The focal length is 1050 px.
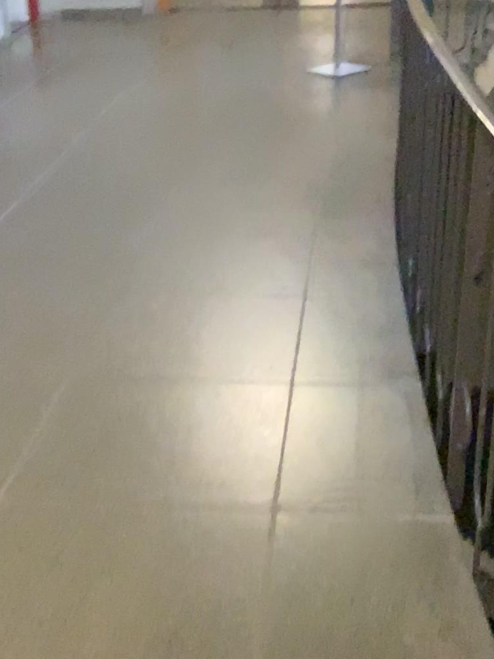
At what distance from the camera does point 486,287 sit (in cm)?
218

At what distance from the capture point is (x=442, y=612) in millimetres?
2137

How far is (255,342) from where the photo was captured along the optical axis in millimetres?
3335

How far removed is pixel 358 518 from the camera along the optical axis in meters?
2.45

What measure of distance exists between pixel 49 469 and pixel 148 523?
1.21 feet

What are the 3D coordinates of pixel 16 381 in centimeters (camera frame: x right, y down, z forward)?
(-70, 16, 313)

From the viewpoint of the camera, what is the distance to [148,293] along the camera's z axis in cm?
374

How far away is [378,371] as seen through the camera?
3132 mm

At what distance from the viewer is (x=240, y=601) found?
7.12 feet

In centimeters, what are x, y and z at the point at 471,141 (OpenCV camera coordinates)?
(51, -43, 243)

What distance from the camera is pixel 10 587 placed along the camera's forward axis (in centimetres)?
223

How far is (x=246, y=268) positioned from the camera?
392 centimetres

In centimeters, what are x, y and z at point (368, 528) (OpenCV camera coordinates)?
(28, 46, 241)
